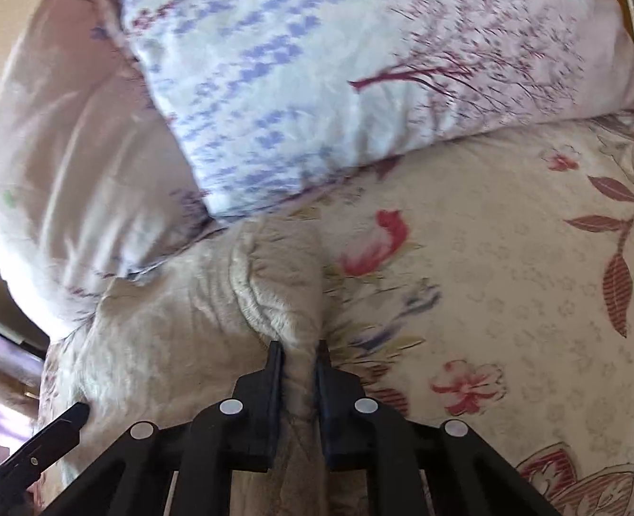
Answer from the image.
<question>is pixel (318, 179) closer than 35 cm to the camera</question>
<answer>yes</answer>
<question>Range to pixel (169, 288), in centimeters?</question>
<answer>15.6</answer>
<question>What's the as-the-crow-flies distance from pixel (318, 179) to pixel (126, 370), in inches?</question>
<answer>6.7</answer>
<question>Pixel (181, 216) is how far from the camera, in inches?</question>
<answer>9.8</answer>
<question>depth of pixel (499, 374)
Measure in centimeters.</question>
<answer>9.2</answer>
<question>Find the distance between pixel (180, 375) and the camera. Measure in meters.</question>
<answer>0.117</answer>
